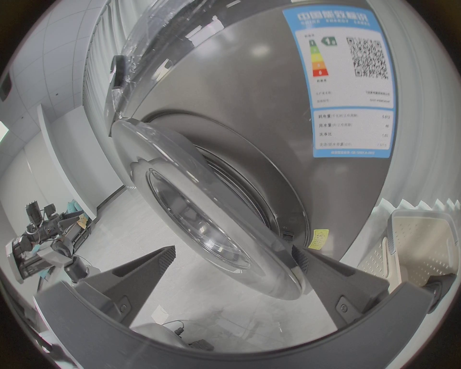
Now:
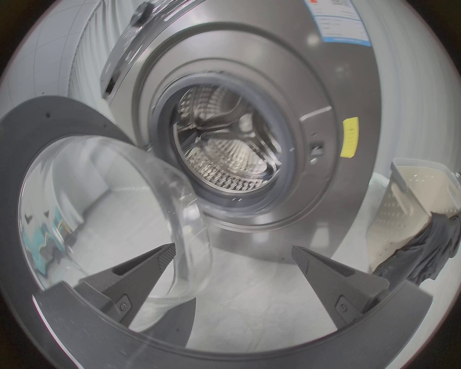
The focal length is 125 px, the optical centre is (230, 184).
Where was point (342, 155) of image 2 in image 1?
[309, 247]
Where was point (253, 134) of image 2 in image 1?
hidden
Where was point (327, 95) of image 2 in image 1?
[302, 207]
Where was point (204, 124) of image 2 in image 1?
hidden
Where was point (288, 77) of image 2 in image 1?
[264, 185]
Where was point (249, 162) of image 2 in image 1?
hidden
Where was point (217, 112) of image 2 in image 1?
hidden
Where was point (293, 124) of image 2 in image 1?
[267, 216]
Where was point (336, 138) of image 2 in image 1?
[306, 235]
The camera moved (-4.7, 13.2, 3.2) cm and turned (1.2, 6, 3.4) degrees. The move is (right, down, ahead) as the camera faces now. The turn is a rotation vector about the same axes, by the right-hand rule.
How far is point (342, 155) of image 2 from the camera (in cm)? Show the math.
Same point in image 1: (309, 247)
Lens distortion: too large to triangulate
Depth by eye: about 13.8 cm
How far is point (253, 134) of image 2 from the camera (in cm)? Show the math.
Same point in image 1: hidden, so can't triangulate
Depth by eye: about 46.3 cm
